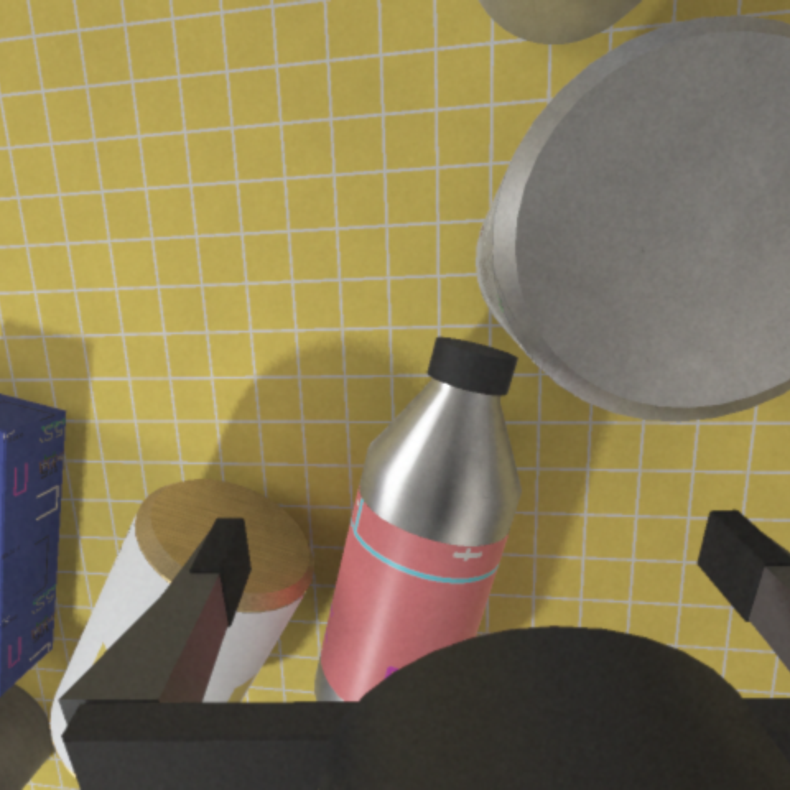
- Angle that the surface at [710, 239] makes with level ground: 0°
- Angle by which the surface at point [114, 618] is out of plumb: 57°
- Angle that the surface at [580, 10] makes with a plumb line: 7°
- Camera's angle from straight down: 14°
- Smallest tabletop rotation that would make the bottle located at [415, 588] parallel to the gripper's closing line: 76°
